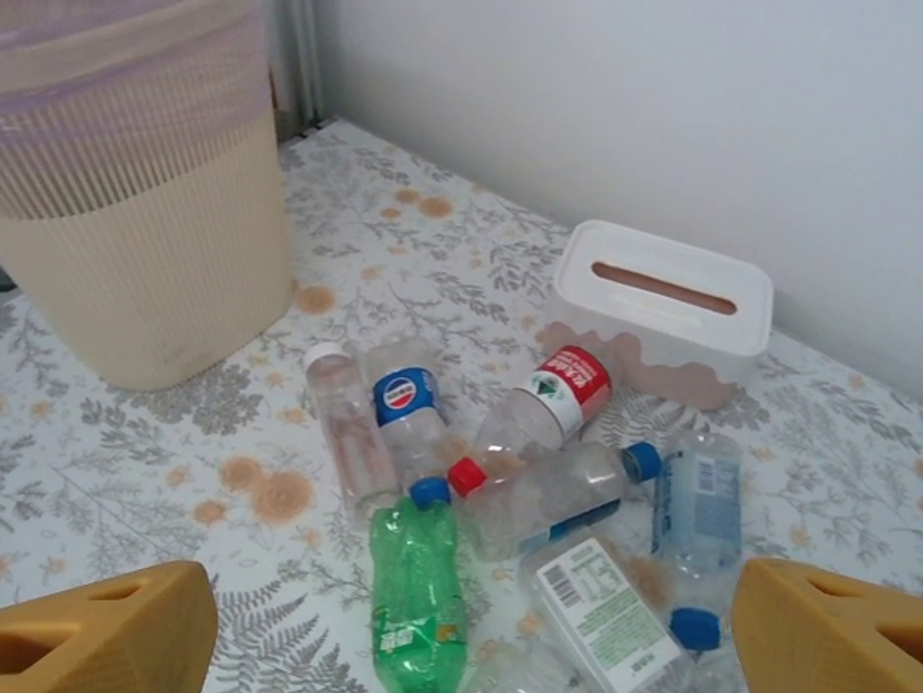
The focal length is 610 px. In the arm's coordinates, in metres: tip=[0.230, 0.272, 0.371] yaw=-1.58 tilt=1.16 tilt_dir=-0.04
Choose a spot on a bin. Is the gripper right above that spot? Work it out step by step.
Bin: at (129, 248)
Spot straight below the gripper: below the picture
Gap right in the picture ≈ -0.229 m
Gap up in the picture ≈ 0.309 m
Picture right, in the arm's axes = (cos(yaw), sin(yaw)) = (cos(-1.58), sin(-1.58)) = (-0.009, -1.000)
Picture up, in the arm's axes = (-sin(yaw), cos(yaw)) = (1.000, -0.009)
Move = gap right × picture right + gap up × picture up = -0.229 × (-0.009, -1.000) + 0.309 × (1.000, -0.009) = (0.311, 0.226) m
Goal = tip + move = (0.230, 0.272) + (0.311, 0.226) = (0.541, 0.498) m
Distance to move = √(0.311² + 0.226²) = 0.384 m
Lined up (within 0.02 m)? 0.384 ≥ 0.02, so no
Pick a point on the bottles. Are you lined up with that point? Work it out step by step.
Bottles: at (546, 495)
Spot straight below the gripper: below the picture
Gap right in the picture ≈ 0.074 m
Gap up in the picture ≈ 0.186 m
Picture right, in the arm's axes = (cos(yaw), sin(yaw)) = (cos(-1.58), sin(-1.58)) = (-0.009, -1.000)
Picture up, in the arm's axes = (-sin(yaw), cos(yaw)) = (1.000, -0.009)
Move = gap right × picture right + gap up × picture up = 0.074 × (-0.009, -1.000) + 0.186 × (1.000, -0.009) = (0.185, -0.076) m
Goal = tip + move = (0.230, 0.272) + (0.185, -0.076) = (0.415, 0.196) m
Distance to move = √(0.185² + (-0.076)²) = 0.200 m
Lined up (within 0.02 m)? 0.200 ≥ 0.02, so no
